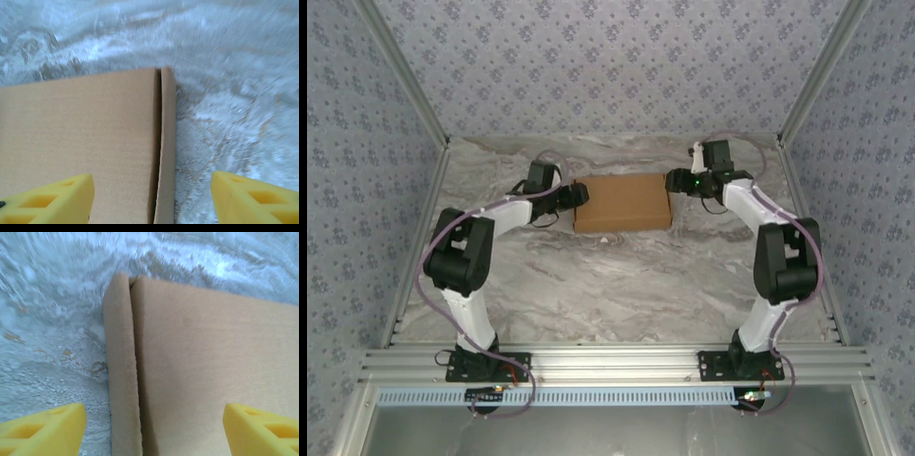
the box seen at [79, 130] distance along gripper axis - 89 mm
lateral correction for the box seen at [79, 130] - Left: 72 mm
